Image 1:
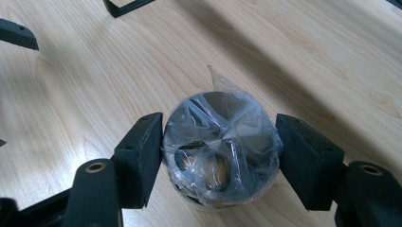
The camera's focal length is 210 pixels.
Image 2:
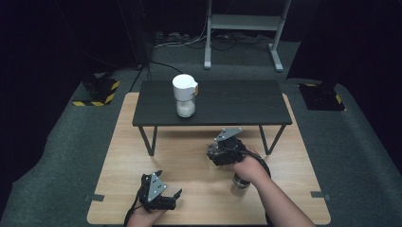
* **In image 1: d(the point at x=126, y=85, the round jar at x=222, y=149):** 0.18 meters
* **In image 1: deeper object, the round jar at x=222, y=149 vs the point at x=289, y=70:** The point at x=289, y=70
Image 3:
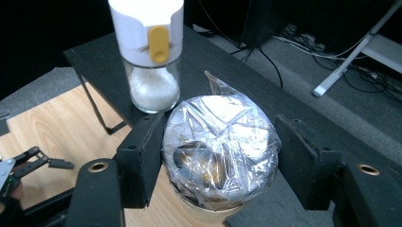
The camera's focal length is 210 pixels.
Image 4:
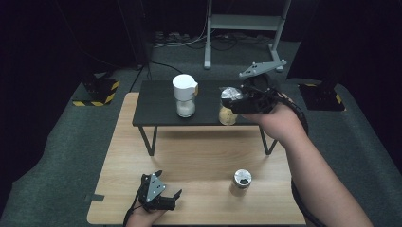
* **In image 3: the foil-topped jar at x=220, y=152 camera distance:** 0.08 meters
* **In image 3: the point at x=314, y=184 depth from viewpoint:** 0.07 meters
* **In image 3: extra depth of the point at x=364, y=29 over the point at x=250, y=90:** 1.25 meters
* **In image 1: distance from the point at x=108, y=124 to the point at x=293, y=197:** 0.19 meters
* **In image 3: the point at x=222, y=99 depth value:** 0.09 meters
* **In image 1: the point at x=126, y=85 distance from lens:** 0.23 meters
